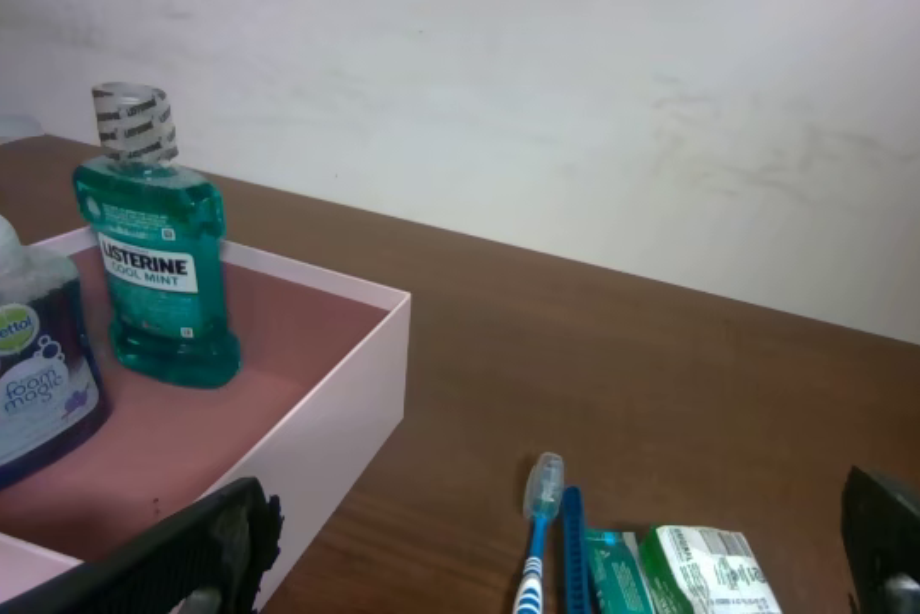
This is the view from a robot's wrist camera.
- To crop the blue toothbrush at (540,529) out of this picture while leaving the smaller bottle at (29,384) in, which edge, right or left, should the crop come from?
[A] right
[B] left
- A
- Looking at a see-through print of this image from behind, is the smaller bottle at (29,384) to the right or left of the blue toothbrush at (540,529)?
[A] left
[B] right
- B
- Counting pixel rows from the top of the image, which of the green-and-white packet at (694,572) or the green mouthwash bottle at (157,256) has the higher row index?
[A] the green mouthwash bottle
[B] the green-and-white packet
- B
